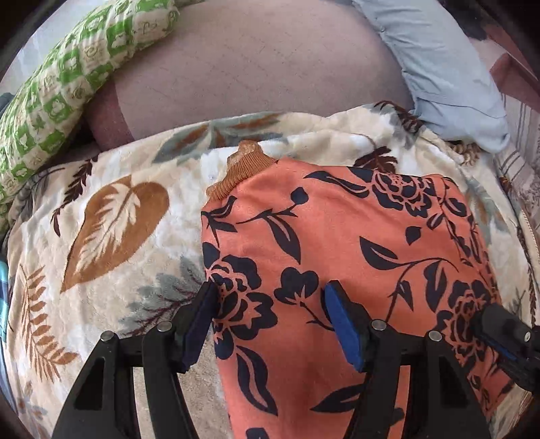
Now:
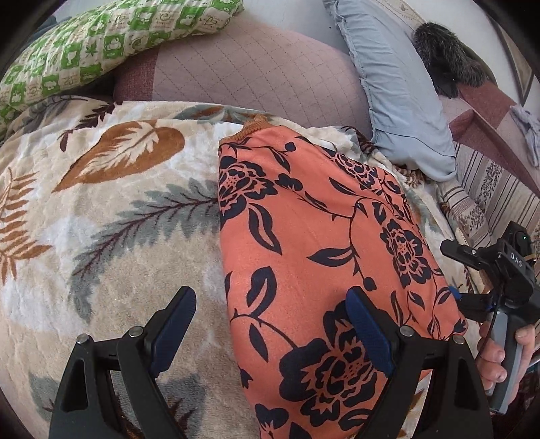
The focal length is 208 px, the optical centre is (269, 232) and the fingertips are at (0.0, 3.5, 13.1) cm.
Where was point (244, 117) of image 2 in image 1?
[239, 130]
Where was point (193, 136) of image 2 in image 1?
[176, 185]
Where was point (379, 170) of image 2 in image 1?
[436, 180]
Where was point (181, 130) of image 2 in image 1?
[160, 181]
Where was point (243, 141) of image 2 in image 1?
[227, 206]
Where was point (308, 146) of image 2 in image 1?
[326, 187]
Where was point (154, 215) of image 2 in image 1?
[152, 322]
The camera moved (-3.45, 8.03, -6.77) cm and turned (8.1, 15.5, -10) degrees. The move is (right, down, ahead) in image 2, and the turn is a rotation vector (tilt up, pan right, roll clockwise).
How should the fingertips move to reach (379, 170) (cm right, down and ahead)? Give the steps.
Same point in image 1: (436, 180)
Lens distortion: too large to triangulate
Depth: about 22.9 cm
Right of the camera: about 14.0 cm
Down from the camera: about -8.0 cm
Offset = (right, down, depth) - fingertips = (14.0, -8.0, 22.9) - (0.0, 3.5, 13.1) = (14.0, -11.5, 9.8) cm
Between the fingers? no
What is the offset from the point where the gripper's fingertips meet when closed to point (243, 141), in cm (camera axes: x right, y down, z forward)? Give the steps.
Same point in image 1: (227, 206)
Lens distortion: too large to triangulate
Depth: about 19.0 cm
Right of the camera: about -2.5 cm
Down from the camera: about -9.0 cm
Offset = (right, down, depth) - fingertips = (-2.5, -9.0, 19.0) - (0.0, 3.5, 13.1) = (-2.5, -12.5, 5.9) cm
Between the fingers? no
